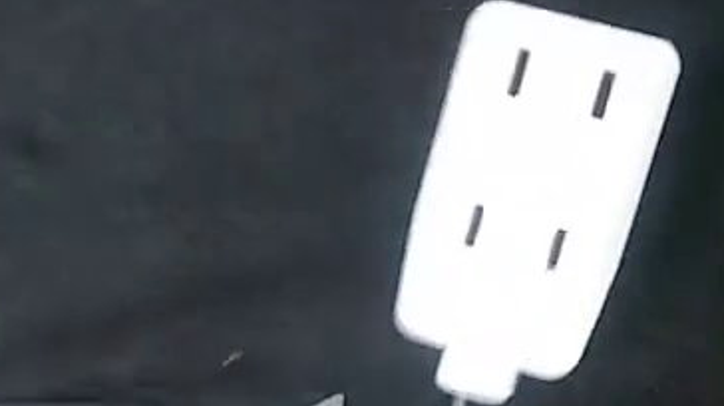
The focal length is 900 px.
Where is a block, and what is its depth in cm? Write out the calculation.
Location: (536, 198)
Opposite edges: (475, 398), (580, 18)
Apparent span = sqrt((580 - 475)^2 + (398 - 18)^2) = 394 px
Real span ≈ 5.6 cm
Distance from the camera = focal length * real span / apparent span = 900 * 5.6 / 394 = 12.8 cm
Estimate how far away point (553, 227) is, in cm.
12.9
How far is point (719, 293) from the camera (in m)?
0.147
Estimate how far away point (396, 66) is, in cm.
15.2
